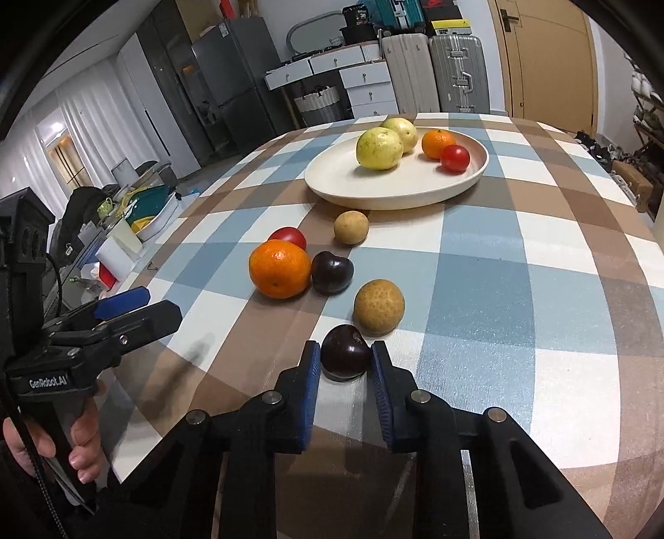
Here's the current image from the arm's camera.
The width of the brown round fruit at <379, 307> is 0.026 m.
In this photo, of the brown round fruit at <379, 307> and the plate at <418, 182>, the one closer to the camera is the brown round fruit.
